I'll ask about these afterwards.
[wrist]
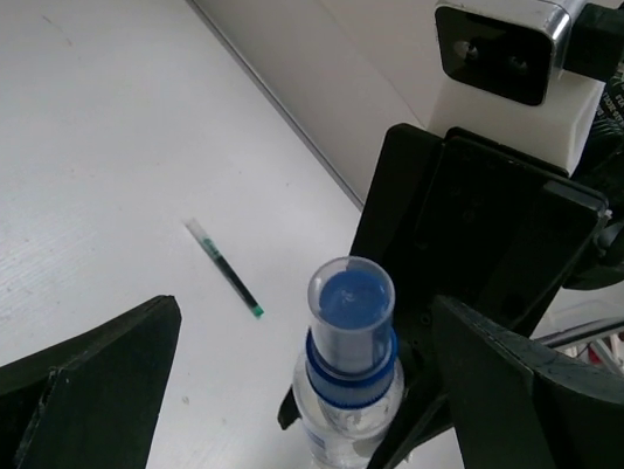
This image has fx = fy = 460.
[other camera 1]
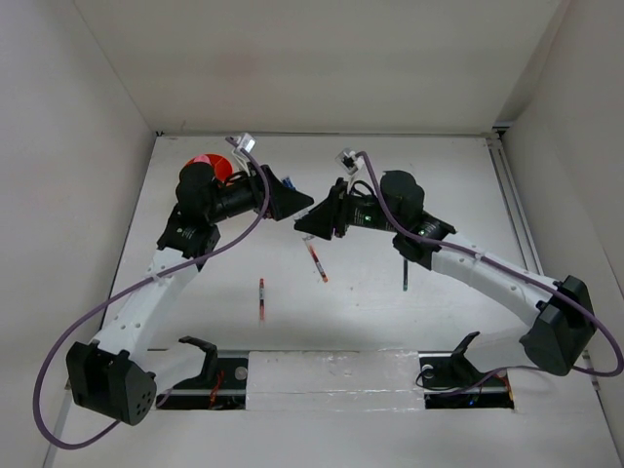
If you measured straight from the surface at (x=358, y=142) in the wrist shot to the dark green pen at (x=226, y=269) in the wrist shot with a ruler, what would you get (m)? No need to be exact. 0.41 m
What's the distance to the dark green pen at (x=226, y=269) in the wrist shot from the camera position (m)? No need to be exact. 0.55 m
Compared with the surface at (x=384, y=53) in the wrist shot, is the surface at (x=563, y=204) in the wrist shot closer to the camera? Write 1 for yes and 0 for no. 1
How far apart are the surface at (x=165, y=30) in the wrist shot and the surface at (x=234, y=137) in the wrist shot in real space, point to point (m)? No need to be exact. 0.19 m
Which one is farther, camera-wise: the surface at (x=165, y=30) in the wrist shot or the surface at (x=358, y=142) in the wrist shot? The surface at (x=358, y=142) in the wrist shot
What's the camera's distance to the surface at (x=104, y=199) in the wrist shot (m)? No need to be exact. 0.49 m
